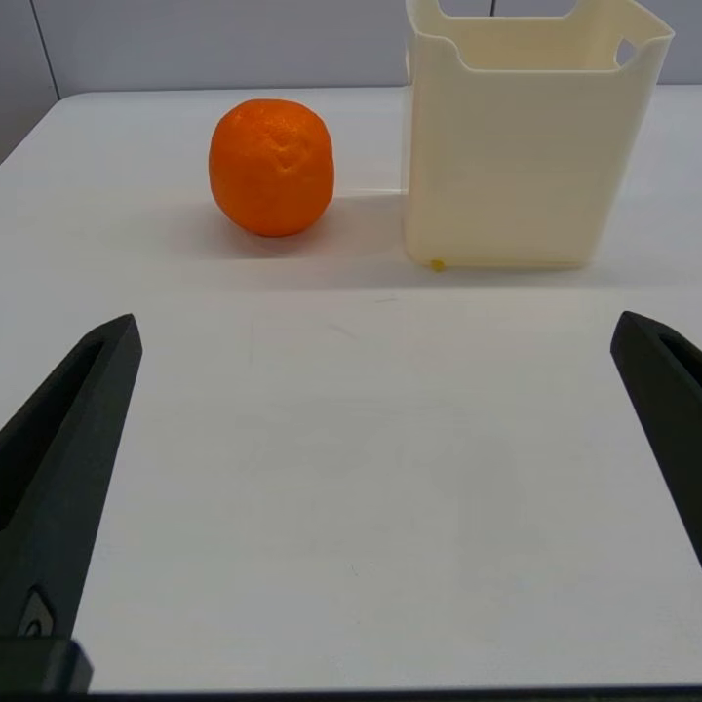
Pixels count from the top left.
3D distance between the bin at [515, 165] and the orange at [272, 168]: 127 mm
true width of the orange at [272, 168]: 71 mm
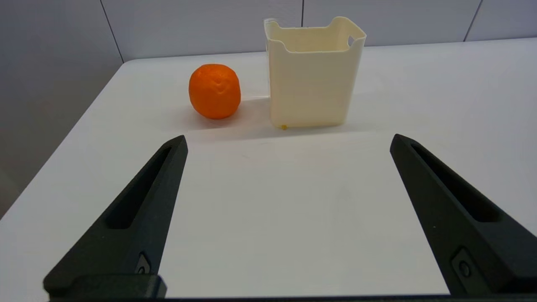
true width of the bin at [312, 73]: 109 mm
